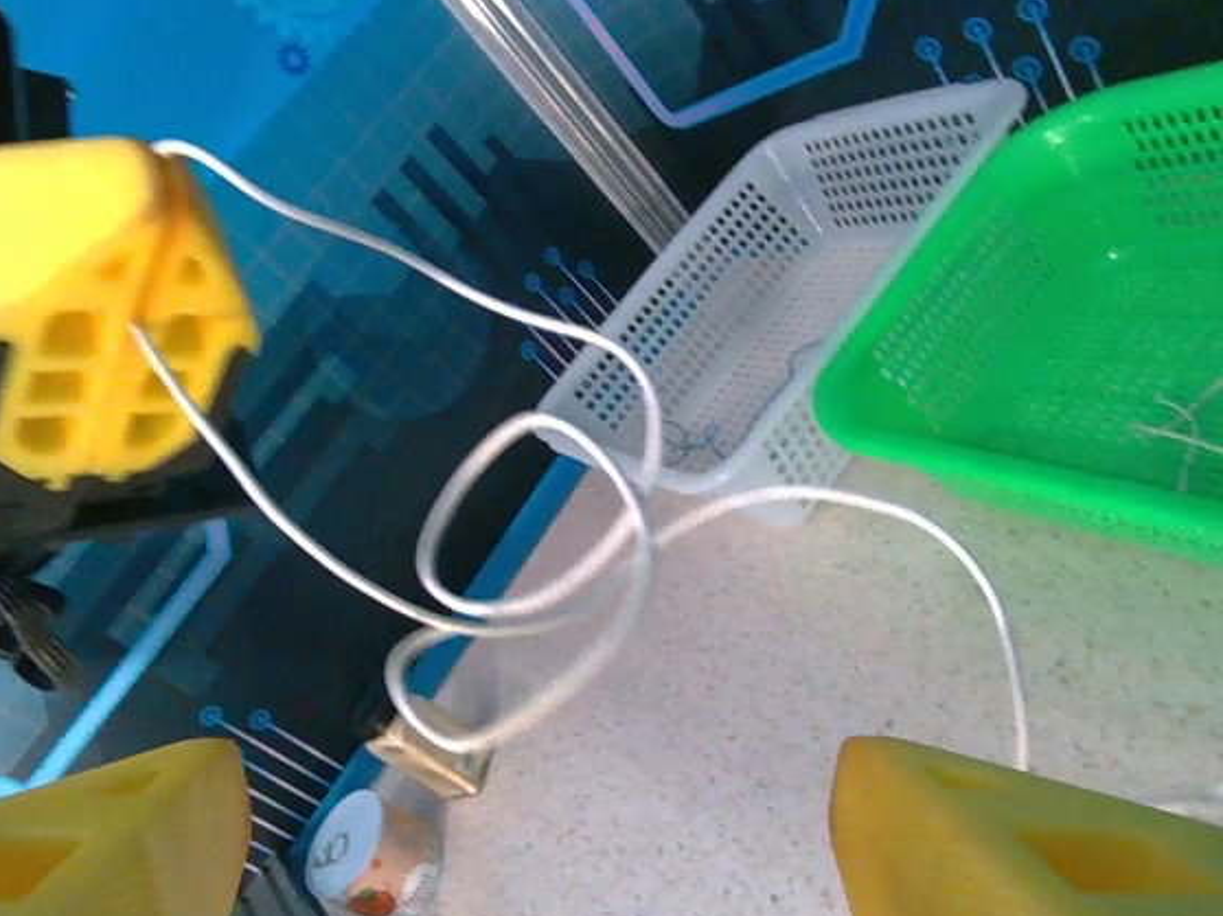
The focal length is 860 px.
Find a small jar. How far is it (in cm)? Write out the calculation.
Pixel: (373, 855)
Opposite edges: (321, 830), (434, 893)
Size in pixels = √((434 - 321)² + (893 - 830)²) = 129 px
Real size ≈ 9.2 cm
Distance = focal length · real size / size in pixels = 860 · 9.2 / 129 = 61.3 cm
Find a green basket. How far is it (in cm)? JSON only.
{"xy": [1055, 312], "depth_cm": 52.1}
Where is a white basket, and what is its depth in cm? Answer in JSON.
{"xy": [744, 307], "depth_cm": 75.7}
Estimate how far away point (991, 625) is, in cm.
43.3
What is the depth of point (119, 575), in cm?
68.4
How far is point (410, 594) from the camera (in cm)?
81.3
